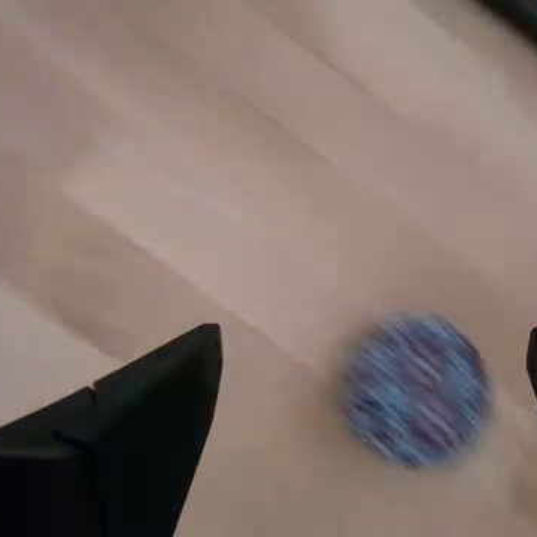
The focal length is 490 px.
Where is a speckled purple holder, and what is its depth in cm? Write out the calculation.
Pixel: (412, 387)
Edges: (361, 337), (468, 445)
Size in pixels = √((468 − 361)² + (445 − 337)²) = 152 px
Actual size ≈ 6.9 cm
Distance from the camera = focal length × actual size ÷ size in pixels = 490 × 6.9 ÷ 152 = 22.2 cm
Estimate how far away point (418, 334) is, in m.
0.214
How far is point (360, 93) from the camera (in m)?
0.271
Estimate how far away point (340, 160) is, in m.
0.259
